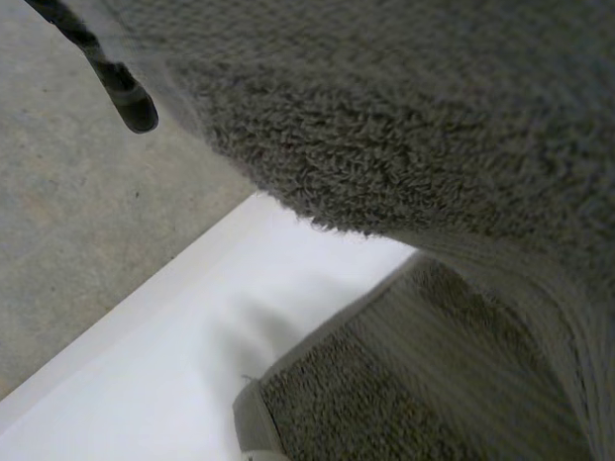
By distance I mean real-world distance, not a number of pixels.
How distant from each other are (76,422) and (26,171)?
1.095 feet

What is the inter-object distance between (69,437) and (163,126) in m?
0.397

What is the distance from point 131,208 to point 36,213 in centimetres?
10.8

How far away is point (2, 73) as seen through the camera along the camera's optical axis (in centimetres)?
44.6

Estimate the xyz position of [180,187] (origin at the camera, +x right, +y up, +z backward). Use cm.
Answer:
(-18.1, 6.1, -55.3)

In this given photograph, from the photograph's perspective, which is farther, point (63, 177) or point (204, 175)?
point (204, 175)

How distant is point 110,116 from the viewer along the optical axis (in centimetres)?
50.2

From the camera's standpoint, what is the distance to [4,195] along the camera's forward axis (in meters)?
0.456

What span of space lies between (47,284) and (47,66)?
0.880 ft

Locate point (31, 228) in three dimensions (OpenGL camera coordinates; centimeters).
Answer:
(-34.0, 0.3, -47.1)

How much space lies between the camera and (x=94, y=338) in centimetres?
45.9

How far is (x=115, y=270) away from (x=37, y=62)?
271 mm

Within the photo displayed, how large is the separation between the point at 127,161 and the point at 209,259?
18.5 cm

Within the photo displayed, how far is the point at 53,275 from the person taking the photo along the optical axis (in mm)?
487

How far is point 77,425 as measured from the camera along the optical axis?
27.0 centimetres

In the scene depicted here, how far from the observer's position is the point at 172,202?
54.9cm

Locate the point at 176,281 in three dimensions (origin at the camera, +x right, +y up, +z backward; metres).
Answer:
(-0.158, -0.062, -0.467)

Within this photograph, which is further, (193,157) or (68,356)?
(193,157)

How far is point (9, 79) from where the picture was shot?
45.0 centimetres

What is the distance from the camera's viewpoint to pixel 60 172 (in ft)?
1.578

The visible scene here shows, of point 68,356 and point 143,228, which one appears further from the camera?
point 143,228
